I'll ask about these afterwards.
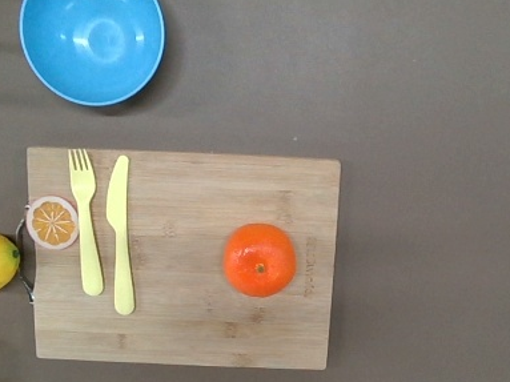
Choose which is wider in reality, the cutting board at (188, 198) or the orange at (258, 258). The cutting board.
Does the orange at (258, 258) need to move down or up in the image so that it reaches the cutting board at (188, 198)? Up.
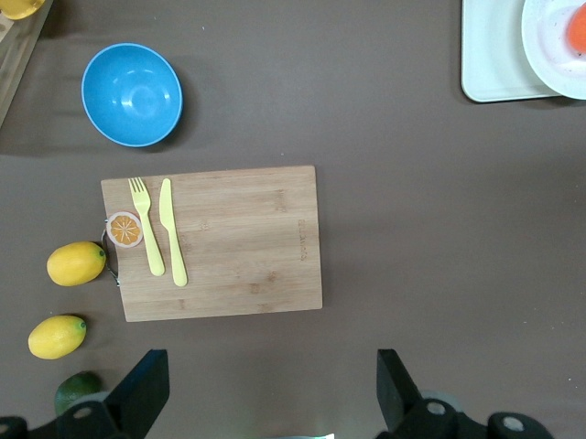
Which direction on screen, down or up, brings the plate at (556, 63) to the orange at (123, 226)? Down.
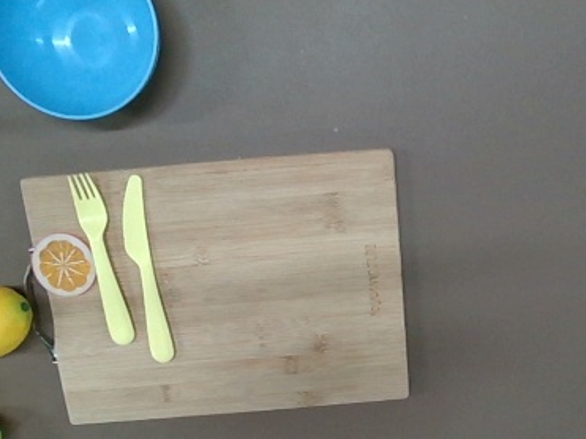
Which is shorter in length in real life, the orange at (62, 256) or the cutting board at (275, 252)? The orange.
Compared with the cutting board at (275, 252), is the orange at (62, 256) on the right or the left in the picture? Left.
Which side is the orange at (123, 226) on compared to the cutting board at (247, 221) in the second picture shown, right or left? Left.
